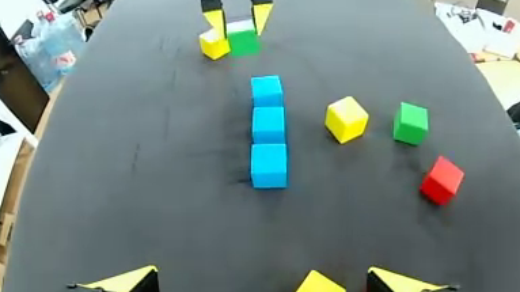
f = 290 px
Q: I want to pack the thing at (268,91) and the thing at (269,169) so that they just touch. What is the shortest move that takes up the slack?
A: About 6 centimetres.
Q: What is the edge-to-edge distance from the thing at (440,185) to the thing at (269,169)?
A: About 13 centimetres.
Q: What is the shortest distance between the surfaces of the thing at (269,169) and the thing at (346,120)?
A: About 6 centimetres.
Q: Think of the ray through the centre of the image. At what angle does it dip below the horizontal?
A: About 55°.
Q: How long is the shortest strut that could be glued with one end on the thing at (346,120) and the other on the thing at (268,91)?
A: About 5 centimetres.
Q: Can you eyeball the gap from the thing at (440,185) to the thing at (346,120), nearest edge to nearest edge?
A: About 8 centimetres.
